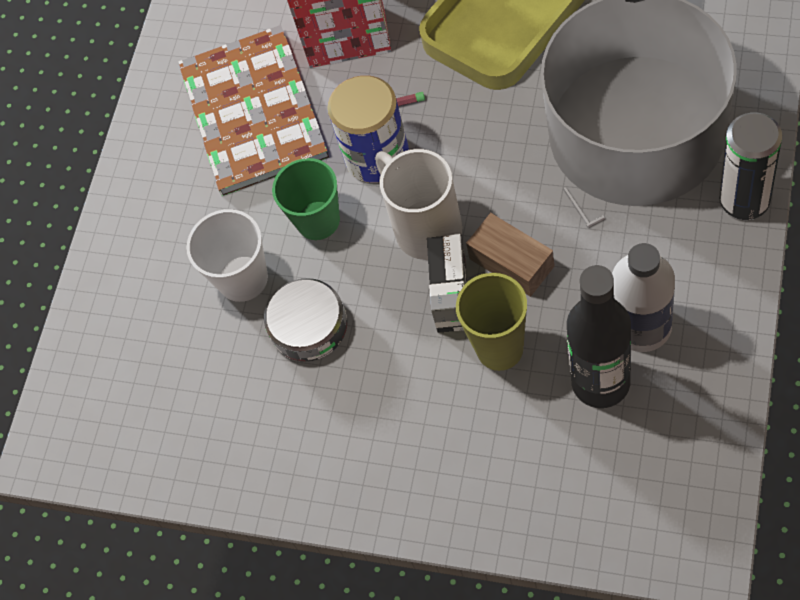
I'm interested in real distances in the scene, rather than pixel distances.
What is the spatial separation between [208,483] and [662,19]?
2.274 ft

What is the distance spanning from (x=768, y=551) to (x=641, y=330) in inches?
35.68

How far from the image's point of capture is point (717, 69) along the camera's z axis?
1.54m

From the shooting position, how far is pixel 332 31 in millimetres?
1629

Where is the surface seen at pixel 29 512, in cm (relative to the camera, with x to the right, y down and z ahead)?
(-61.8, 35.4, 239.3)

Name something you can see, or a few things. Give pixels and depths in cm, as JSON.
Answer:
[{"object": "pot", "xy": [638, 98], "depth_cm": 159.9}, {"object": "can", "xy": [750, 165], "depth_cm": 141.6}]

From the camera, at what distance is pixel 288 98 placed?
1652 mm

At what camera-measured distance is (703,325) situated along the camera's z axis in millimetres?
1474

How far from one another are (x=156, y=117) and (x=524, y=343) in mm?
526

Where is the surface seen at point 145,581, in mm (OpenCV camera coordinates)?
(-410, 454, 2312)

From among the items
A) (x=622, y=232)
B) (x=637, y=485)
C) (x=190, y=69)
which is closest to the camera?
(x=637, y=485)

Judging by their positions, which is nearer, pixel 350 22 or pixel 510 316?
pixel 510 316

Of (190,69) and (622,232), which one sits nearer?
(622,232)

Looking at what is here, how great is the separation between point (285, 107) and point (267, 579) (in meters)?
0.93

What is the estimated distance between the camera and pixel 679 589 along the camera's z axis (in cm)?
136.1

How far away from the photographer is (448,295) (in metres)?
1.47

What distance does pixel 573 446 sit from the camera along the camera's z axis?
4.716 feet

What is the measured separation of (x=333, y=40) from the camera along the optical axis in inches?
64.71
